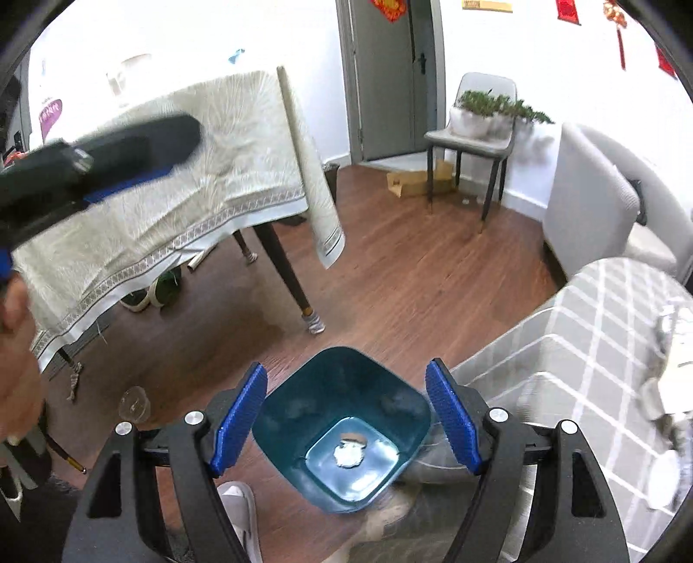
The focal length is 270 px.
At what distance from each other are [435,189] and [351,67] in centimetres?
128.8

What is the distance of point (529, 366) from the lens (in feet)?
0.456

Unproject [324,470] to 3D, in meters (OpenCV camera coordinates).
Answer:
(-0.049, 0.405, 0.506)

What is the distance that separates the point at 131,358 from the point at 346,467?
0.901m

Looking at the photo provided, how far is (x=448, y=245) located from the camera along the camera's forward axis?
1.116m

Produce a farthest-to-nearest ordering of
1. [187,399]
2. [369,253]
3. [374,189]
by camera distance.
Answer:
[374,189]
[369,253]
[187,399]

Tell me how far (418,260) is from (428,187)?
1.626 ft

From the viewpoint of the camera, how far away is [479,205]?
4.602 ft

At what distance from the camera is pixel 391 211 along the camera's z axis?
1391 mm

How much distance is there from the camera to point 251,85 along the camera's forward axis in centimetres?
31.1

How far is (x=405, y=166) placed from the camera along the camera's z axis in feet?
6.512

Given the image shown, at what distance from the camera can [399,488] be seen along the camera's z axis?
0.463 meters

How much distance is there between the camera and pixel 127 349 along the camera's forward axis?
810 millimetres

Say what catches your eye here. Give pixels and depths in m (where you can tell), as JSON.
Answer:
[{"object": "clear cup", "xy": [135, 405]}, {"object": "beige cloth", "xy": [182, 173], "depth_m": 0.320}, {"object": "crumpled white scrap", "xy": [349, 454], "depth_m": 0.508}, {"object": "dark teal trash bin", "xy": [342, 429], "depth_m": 0.582}]

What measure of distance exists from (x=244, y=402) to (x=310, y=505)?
22.72 inches

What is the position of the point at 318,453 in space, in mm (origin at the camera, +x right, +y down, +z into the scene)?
(-65, 378, 538)

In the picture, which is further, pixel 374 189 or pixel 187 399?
pixel 374 189

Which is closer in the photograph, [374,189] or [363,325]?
[363,325]
